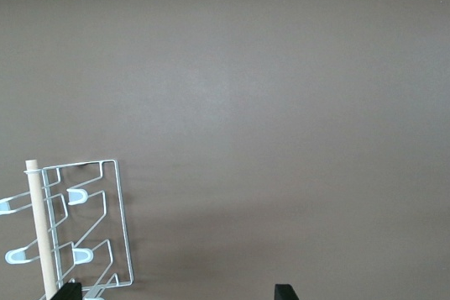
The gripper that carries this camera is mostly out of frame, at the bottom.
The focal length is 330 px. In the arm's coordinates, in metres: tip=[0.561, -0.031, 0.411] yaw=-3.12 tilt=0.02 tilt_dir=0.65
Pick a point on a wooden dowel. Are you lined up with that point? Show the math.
Wooden dowel: at (34, 183)
Where the gripper would land: (198, 178)
Gap right in the image ≈ -0.201 m
Gap up in the image ≈ 0.020 m
Image right, in the arm's axes = (cos(yaw), sin(yaw)) = (cos(-3.12), sin(-3.12)) = (-1.000, -0.022)
Image up, in the arm's axes = (-sin(yaw), cos(yaw)) = (0.022, -1.000)
Move = gap right * image right + gap up * image up = -0.201 * (-1.000, -0.022) + 0.020 * (0.022, -1.000) = (0.201, -0.016) m
Goal = tip + move = (0.561, -0.031) + (0.201, -0.016) = (0.762, -0.047) m
Distance to move = sqrt(0.201^2 + (-0.016)^2) = 0.202 m
Lined up (within 0.02 m)? 0.202 >= 0.02, so no
